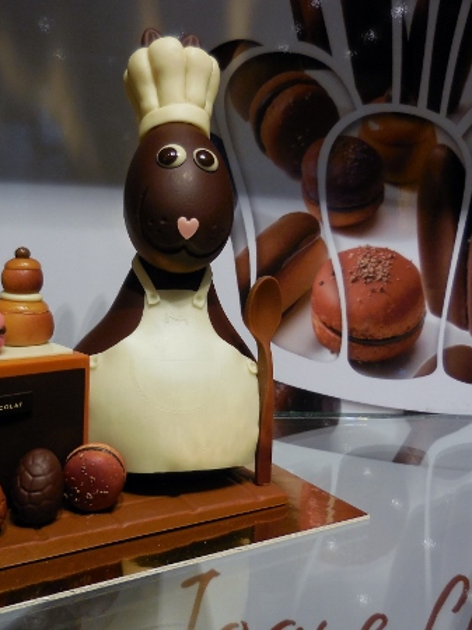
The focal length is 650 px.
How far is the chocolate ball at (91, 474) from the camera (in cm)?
41.6
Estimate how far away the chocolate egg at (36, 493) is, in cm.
39.2
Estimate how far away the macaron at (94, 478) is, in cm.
41.6
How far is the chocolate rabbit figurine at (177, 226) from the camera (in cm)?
48.1
